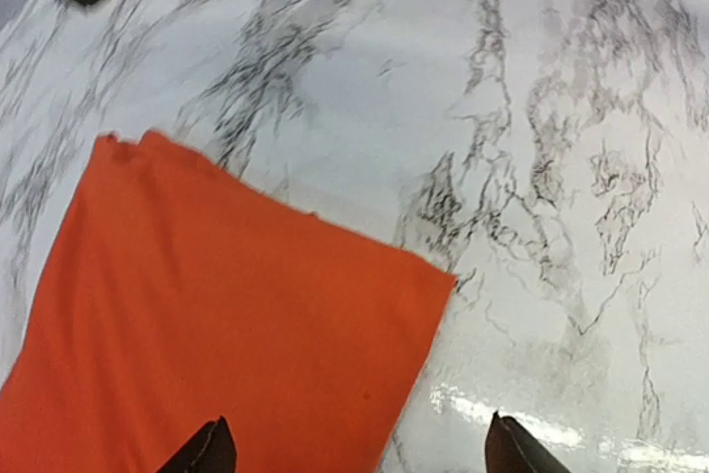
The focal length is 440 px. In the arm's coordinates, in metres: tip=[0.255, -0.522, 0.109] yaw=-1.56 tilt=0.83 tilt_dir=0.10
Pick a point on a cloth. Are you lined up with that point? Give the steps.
Cloth: pixel (197, 300)
Going straight down, the gripper lands at: (380, 421)
Offset right in the image ≈ -0.080 m
Offset up in the image ≈ 0.051 m
Image right, in the arm's axes = (cos(yaw), sin(yaw)) = (cos(-1.56), sin(-1.56)) = (0.011, -1.000)
Image up, in the arm's axes = (-sin(yaw), cos(yaw)) = (1.000, 0.011)
Move = offset right · image right + offset up · image up = -0.080 · (0.011, -1.000) + 0.051 · (1.000, 0.011) = (0.050, 0.081) m
New position = tip + move = (0.255, -0.522) + (0.050, 0.081) = (0.305, -0.441) m
Length of the move = √(0.050² + 0.081²) = 0.095 m
Lined up (within 0.02 m)? 0.095 ≥ 0.02, so no
